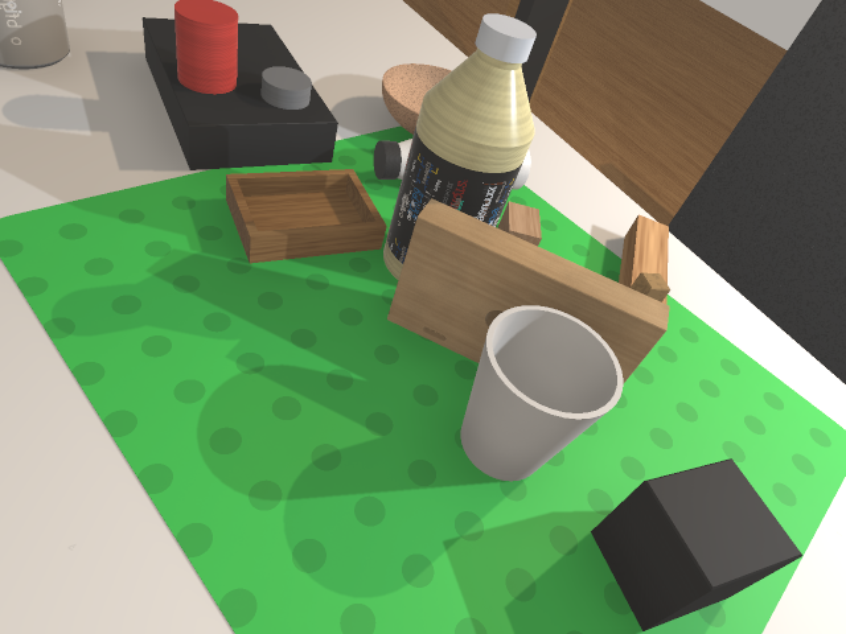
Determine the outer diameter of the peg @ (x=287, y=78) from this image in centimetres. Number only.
3.8
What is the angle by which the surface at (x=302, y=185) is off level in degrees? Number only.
90
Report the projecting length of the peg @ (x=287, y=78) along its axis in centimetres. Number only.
1.6
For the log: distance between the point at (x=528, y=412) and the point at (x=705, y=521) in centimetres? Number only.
9.2
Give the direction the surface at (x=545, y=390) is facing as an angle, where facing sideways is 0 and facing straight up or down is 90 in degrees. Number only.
8
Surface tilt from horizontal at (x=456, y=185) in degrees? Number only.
90
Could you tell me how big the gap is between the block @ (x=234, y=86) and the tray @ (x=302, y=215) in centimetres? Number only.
3.8
